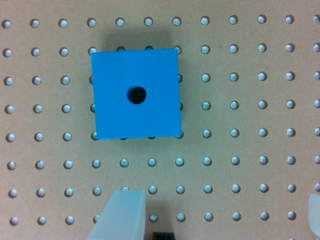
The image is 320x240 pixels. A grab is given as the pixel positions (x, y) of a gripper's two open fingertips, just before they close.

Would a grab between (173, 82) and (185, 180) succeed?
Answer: No

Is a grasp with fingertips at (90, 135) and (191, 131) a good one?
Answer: Yes

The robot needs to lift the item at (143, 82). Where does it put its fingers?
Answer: [[87, 98], [189, 92]]

